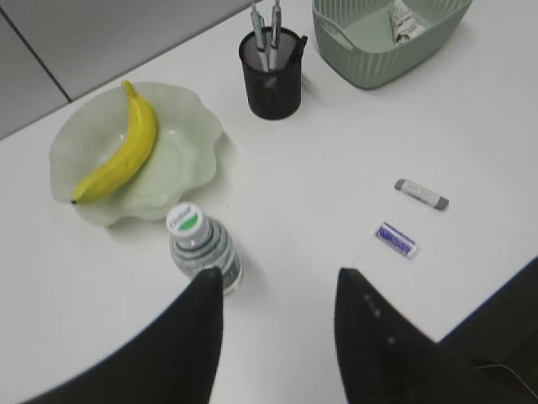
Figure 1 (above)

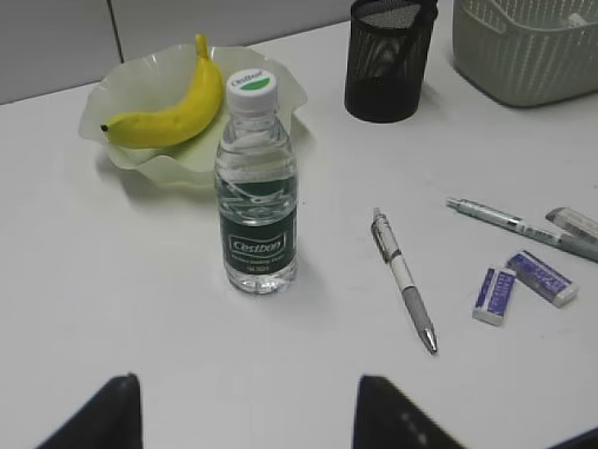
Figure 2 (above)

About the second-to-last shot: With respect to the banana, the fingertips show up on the right side of the frame.
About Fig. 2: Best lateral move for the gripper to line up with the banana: left.
